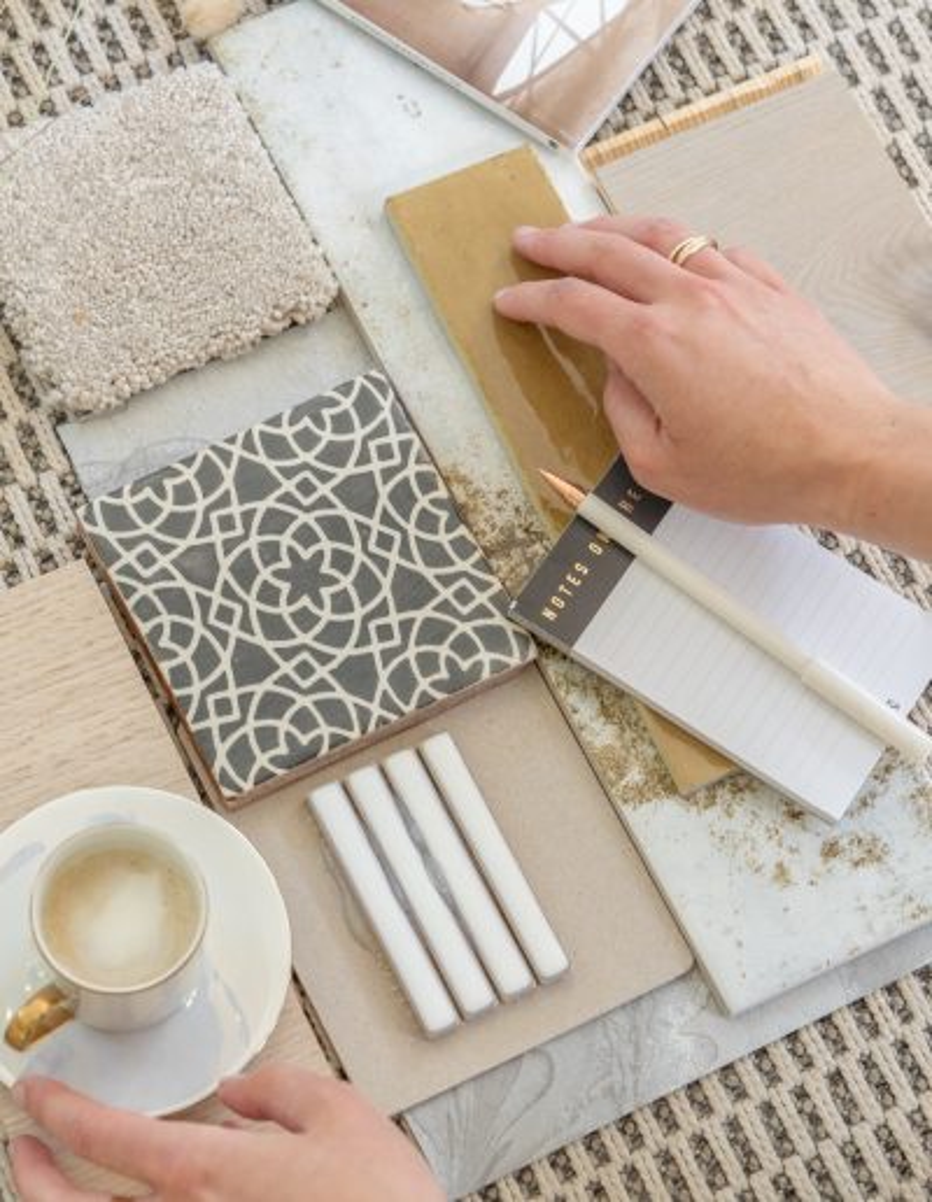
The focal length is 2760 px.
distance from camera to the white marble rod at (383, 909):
1.22 m
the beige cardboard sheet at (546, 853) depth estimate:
1.26 m
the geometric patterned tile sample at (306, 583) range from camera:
1.25 m
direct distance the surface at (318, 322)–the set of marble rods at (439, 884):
0.28 m
